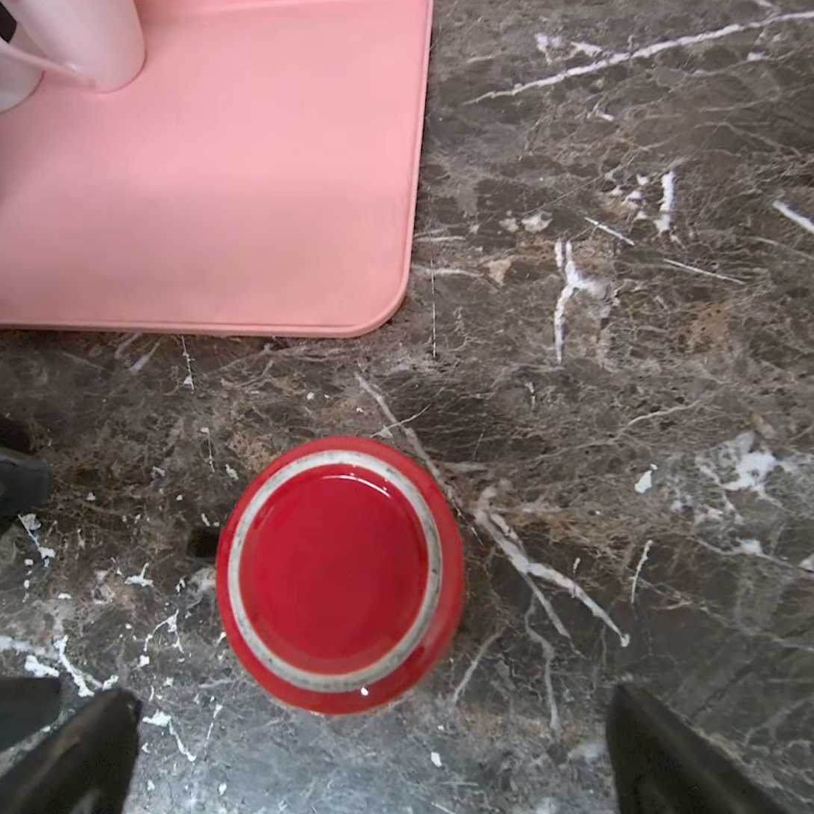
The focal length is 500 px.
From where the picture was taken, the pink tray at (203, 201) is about 325 millimetres away.
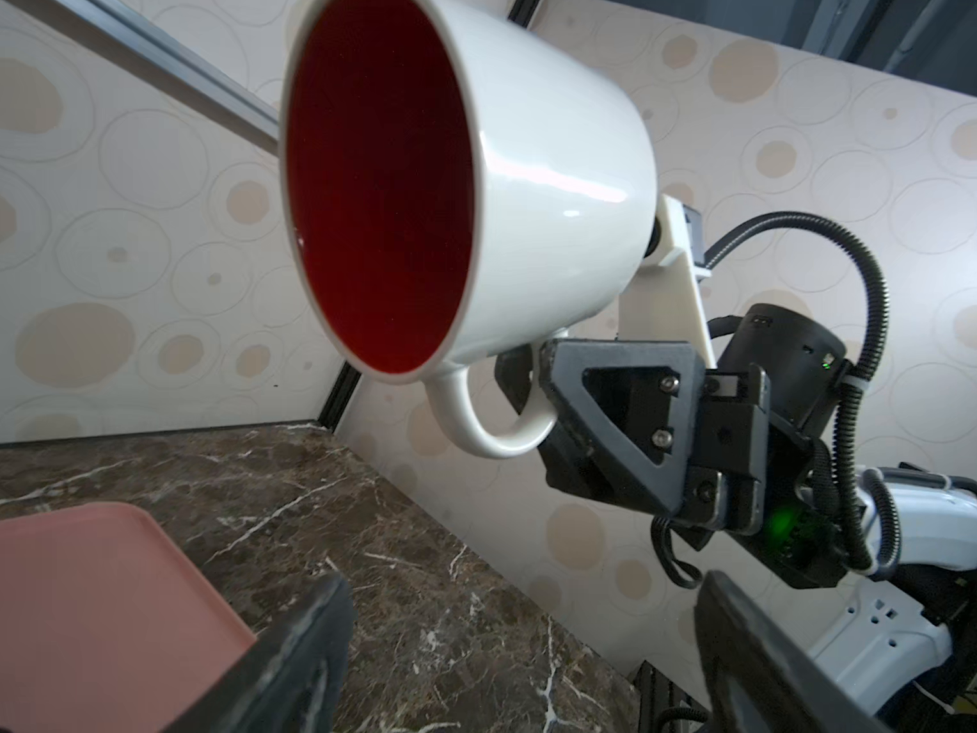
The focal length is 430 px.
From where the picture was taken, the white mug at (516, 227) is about 90 millimetres away.
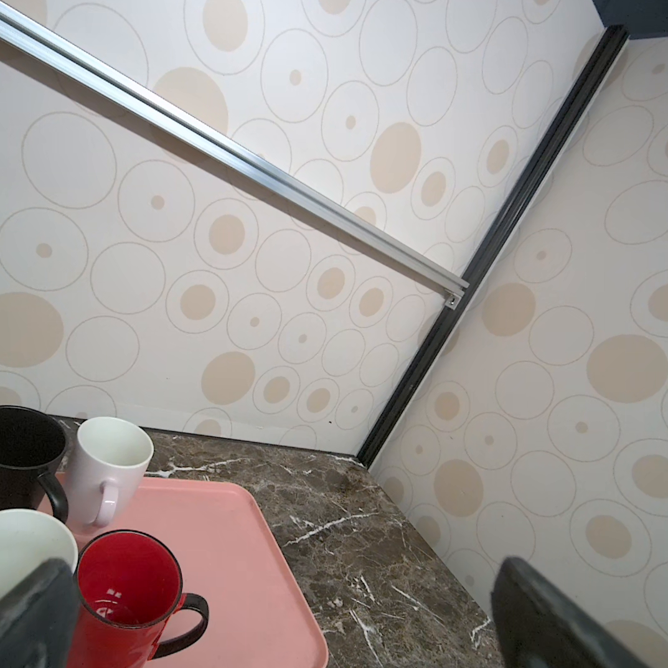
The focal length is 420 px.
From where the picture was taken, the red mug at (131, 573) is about 387 millimetres away.
